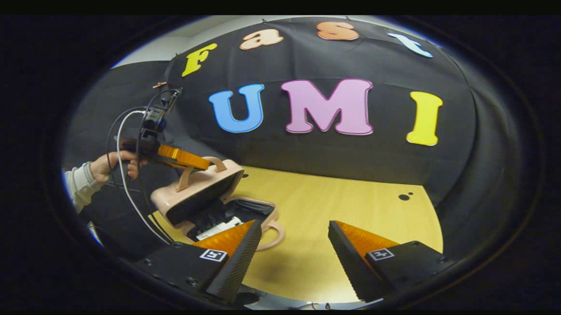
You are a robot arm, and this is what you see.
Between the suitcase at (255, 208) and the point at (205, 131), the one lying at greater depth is the point at (205, 131).
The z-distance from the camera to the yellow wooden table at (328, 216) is 48.4 cm.
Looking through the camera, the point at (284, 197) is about 62.7 cm away.
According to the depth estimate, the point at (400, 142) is 47.7 cm from the camera.
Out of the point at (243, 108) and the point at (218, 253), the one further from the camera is the point at (243, 108).
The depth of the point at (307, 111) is 60.1 cm.
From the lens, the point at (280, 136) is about 71.9 cm away.
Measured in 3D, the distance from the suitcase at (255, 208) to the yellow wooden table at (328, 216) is 27.0 cm.
